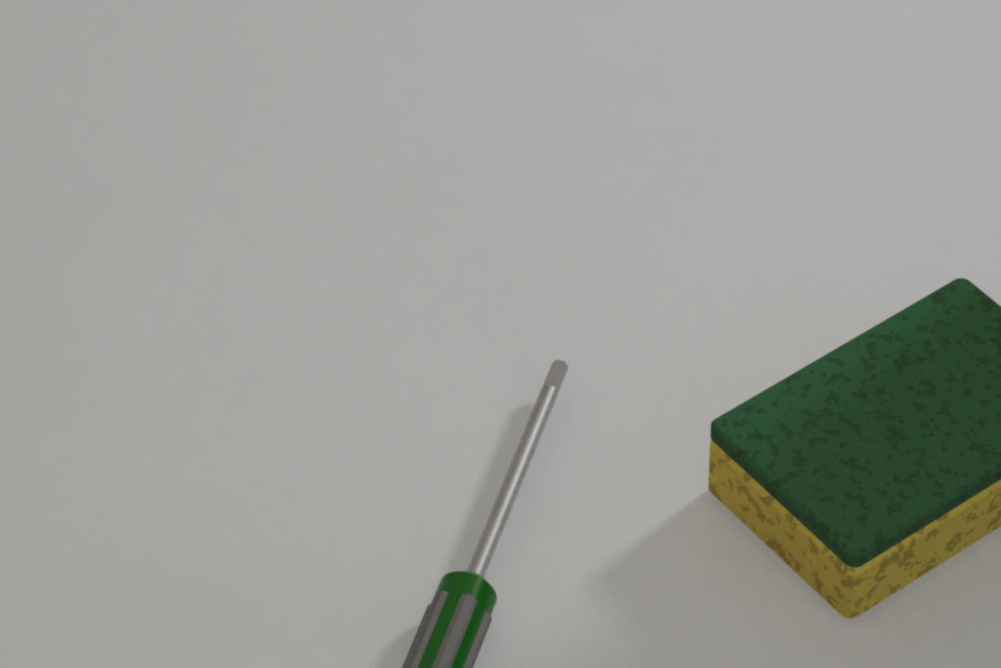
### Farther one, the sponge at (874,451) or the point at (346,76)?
I think the point at (346,76).

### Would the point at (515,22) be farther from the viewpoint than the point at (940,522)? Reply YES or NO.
YES

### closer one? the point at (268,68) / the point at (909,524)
The closer one is the point at (909,524).

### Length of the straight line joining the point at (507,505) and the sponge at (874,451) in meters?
Somewhere around 0.094 m.

